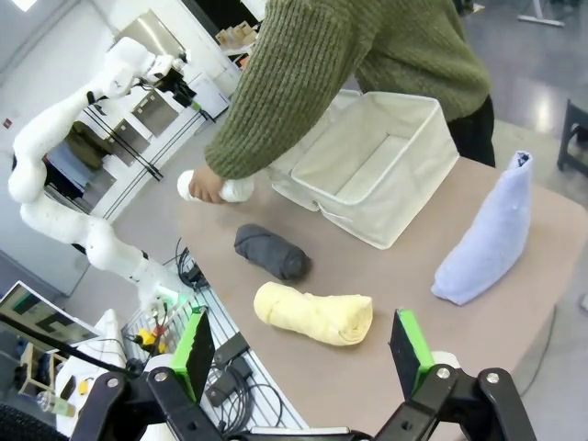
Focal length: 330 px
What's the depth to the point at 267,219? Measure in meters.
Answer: Close to 0.875 m.
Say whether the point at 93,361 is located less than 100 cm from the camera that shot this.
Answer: yes
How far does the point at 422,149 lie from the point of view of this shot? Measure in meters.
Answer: Roughly 0.564 m from the viewpoint.
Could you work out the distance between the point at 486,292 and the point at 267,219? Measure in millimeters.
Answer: That's roughly 571 mm.
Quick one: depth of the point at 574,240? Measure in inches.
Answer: Its depth is about 16.3 in.
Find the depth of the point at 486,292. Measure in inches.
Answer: 18.4 in from the camera.
